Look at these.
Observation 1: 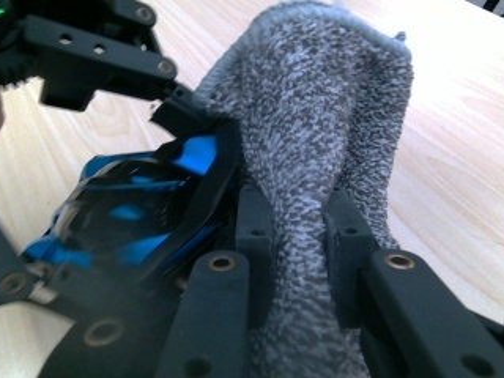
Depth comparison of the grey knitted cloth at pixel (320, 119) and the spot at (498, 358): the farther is the grey knitted cloth at pixel (320, 119).
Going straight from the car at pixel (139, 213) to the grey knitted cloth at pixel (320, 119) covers 7.3 centimetres.
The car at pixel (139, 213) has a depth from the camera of 12.3 centimetres.
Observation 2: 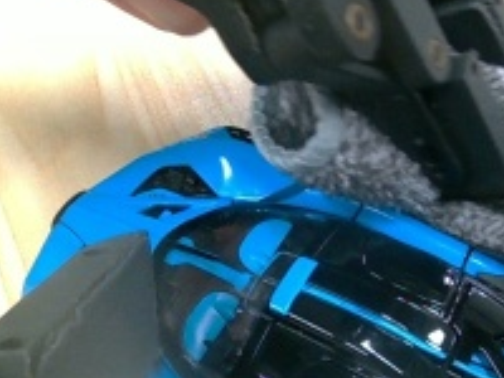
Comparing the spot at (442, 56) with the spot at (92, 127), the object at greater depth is the spot at (92, 127).
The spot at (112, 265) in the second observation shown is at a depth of 7.9 centimetres.
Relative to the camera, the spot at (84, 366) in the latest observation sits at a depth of 7.0 centimetres.
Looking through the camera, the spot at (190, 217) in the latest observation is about 11.7 centimetres away.
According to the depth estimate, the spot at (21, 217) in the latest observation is 15.5 centimetres from the camera.
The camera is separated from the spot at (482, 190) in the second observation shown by 11.0 centimetres.
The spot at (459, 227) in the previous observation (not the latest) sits 21.8 centimetres from the camera.
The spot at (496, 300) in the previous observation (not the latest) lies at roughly 19.3 centimetres from the camera.
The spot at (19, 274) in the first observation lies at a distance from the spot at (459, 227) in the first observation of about 23.3 centimetres.
